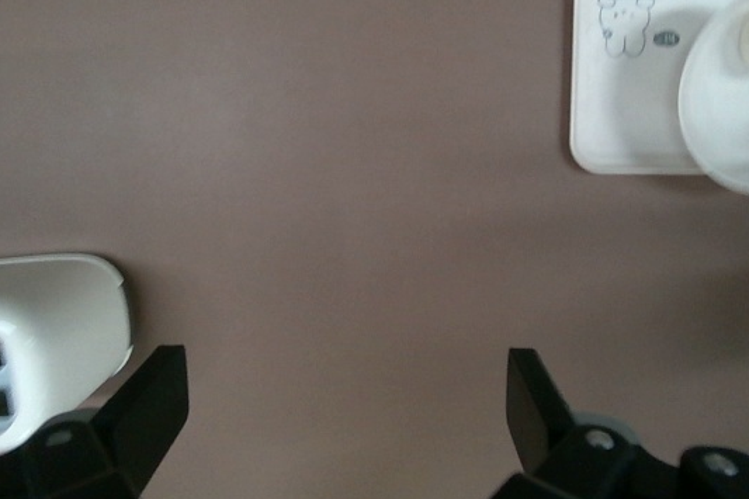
Right now, the cream toaster at pixel (10, 323) is 38.3 centimetres from the gripper tips.
